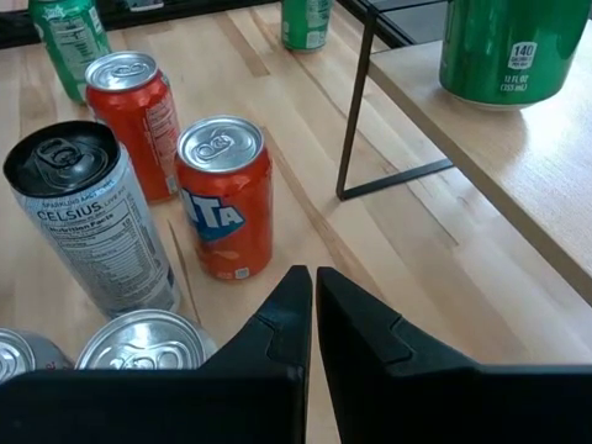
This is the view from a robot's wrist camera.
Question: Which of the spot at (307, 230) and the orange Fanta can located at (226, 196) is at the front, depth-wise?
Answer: The orange Fanta can located at (226, 196)

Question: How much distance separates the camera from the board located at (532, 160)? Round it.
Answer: Around 9 inches

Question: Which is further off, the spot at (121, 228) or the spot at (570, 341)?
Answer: The spot at (570, 341)

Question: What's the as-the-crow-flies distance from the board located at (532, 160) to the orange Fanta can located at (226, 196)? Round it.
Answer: Around 7 inches

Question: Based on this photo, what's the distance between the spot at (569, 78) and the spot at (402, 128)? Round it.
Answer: Around 8 inches

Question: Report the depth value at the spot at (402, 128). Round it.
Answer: Around 18 inches

